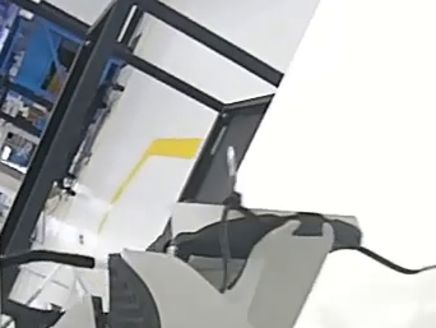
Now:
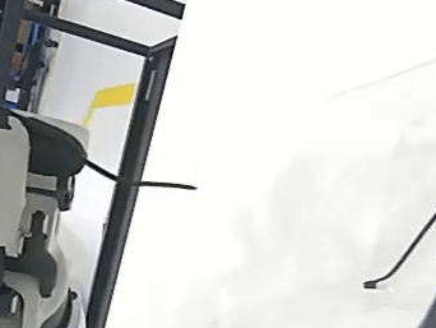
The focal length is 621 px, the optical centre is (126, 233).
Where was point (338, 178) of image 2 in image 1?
out of view
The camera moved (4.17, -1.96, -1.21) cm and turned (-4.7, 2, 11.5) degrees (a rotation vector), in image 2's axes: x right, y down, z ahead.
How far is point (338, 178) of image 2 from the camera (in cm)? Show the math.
Same point in image 1: out of view, so can't triangulate
Estimated depth ~ 34.5 cm
